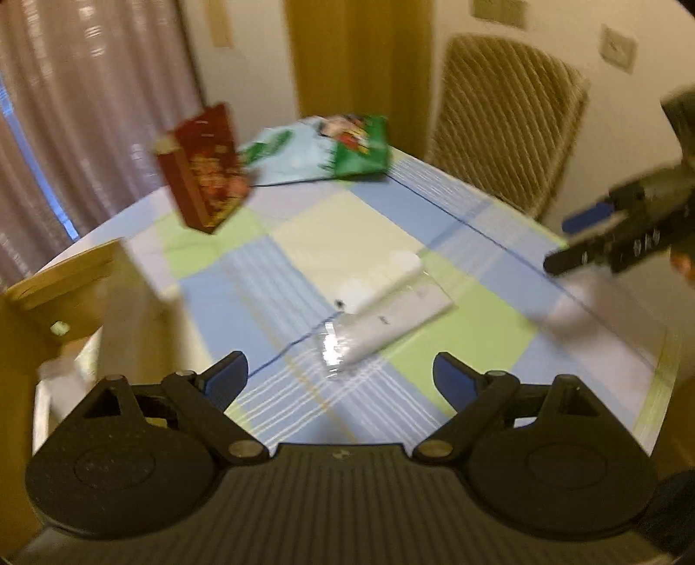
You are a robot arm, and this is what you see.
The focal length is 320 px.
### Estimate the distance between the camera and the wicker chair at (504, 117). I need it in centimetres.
71.4

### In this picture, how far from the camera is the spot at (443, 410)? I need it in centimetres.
26.5

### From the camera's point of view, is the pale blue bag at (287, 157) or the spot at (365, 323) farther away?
pale blue bag at (287, 157)

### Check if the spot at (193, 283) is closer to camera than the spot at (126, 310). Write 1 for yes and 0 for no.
0

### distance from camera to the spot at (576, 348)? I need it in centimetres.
28.0

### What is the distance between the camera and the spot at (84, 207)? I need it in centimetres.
109.5

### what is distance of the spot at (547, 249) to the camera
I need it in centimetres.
37.9

